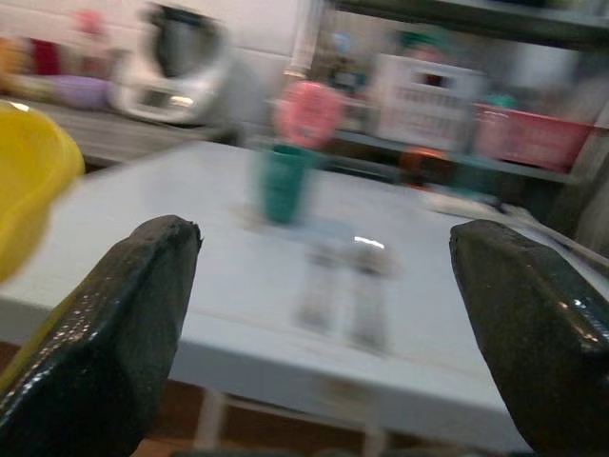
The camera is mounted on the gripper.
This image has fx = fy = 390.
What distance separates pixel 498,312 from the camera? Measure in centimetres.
Around 8.0 cm

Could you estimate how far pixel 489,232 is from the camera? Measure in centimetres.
Around 8.8 cm

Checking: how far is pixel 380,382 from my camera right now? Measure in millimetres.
Around 248 mm

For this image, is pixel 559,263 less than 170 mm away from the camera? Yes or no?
Yes

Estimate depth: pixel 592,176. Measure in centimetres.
Around 88.5 cm

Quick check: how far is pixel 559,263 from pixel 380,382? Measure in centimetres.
Around 20.1 cm

